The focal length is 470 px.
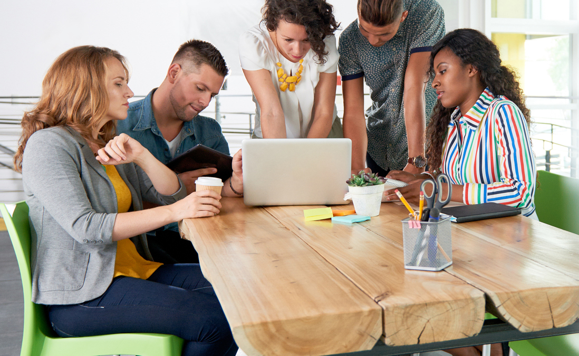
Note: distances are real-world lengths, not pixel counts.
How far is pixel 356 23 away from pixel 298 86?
1.58ft

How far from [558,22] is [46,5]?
492cm

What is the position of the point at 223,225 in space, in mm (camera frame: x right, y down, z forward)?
(-166, 119, 1186)

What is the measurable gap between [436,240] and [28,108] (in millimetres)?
1256

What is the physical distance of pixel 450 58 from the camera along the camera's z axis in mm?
1631

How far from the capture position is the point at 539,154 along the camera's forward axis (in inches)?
198

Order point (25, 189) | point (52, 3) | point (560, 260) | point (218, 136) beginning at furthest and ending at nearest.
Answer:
point (52, 3), point (218, 136), point (25, 189), point (560, 260)

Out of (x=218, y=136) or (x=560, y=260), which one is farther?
(x=218, y=136)

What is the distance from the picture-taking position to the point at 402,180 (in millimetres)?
1558

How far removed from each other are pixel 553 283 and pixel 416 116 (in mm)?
1364

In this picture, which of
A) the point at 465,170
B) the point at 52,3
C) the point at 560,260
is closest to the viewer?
the point at 560,260

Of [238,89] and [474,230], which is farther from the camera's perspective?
[238,89]

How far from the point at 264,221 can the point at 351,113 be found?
990 millimetres

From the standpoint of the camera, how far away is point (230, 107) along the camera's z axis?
4871mm

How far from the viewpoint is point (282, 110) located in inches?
76.1

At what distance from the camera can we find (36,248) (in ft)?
3.96

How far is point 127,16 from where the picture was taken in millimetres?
4473

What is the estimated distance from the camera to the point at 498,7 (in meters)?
4.65

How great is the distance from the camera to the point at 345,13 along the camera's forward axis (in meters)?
4.87

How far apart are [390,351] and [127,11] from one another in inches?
177

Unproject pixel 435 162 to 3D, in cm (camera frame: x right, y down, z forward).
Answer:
(58, -6, 186)

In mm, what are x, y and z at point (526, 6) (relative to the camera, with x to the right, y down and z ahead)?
(2340, -1701, 4688)

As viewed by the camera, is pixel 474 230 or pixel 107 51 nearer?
pixel 474 230
